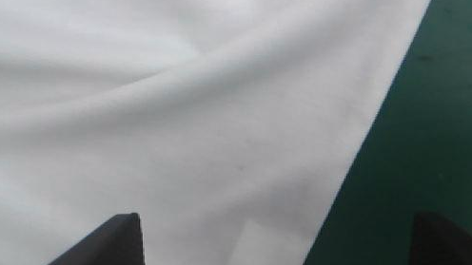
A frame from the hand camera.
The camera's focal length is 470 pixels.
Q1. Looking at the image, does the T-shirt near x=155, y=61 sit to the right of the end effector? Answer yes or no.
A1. No.

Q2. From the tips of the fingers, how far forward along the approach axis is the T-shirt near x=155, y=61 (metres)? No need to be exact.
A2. 0.05 metres.

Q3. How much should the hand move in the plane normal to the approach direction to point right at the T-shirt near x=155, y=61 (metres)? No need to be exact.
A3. Left 0.04 metres, then up 0.04 metres.

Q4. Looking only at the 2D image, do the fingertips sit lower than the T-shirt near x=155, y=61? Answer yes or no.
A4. Yes.

